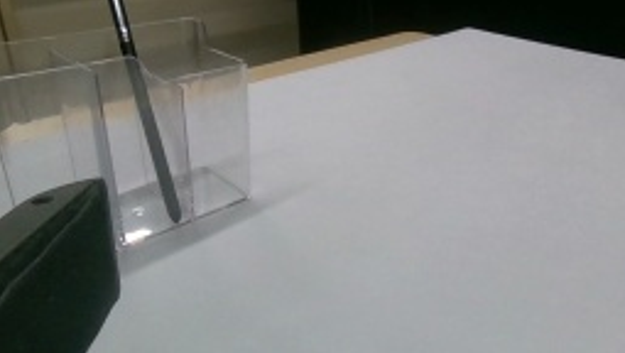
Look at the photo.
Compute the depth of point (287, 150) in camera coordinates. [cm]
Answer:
39.7 centimetres
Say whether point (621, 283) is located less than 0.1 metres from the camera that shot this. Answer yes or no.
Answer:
no
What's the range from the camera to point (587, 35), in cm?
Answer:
125.0 centimetres
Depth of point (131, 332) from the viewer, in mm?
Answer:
236 millimetres
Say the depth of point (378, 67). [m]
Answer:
0.579 metres
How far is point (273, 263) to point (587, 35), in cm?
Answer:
124.6 centimetres
